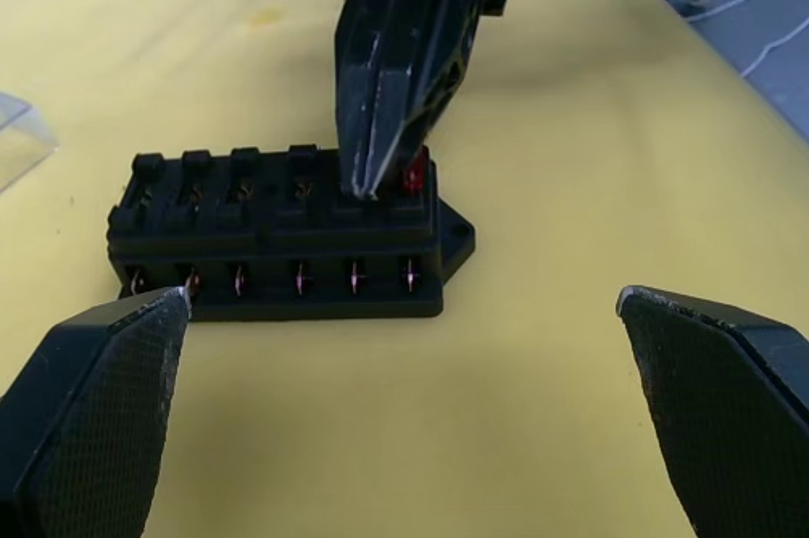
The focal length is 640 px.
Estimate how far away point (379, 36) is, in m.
0.15
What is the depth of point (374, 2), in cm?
15.5
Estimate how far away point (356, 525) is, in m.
0.12
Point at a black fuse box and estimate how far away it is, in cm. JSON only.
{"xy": [253, 227], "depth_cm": 15.8}
